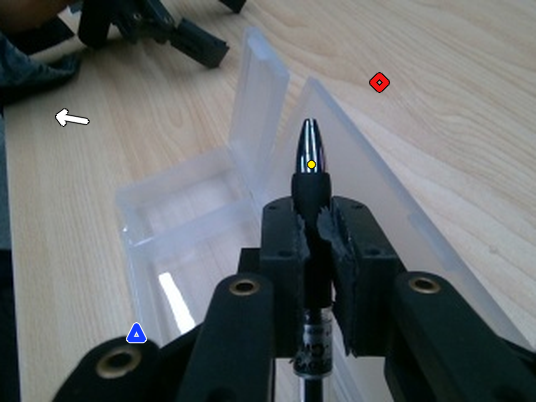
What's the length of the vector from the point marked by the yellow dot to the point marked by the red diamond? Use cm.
18.0
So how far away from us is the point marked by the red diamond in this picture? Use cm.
25.1
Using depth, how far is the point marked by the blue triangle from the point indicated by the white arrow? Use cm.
19.6
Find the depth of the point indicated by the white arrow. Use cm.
29.0
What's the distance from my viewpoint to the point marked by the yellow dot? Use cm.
10.0
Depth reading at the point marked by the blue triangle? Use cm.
18.3
